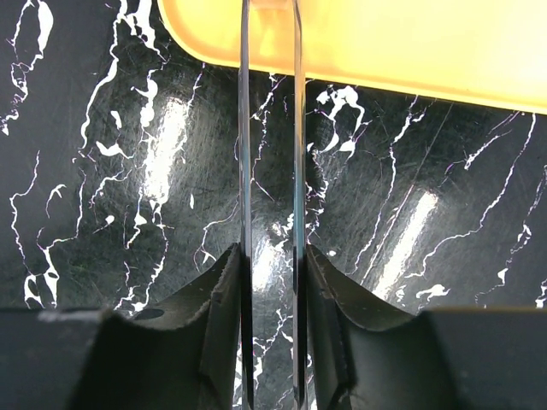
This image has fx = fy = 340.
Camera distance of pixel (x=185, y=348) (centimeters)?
5.2
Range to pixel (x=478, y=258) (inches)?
9.2
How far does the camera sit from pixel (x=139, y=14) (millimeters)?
191
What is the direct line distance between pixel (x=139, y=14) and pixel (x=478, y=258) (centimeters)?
26.8
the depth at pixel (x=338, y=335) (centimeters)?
6.1
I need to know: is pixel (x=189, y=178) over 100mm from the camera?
yes
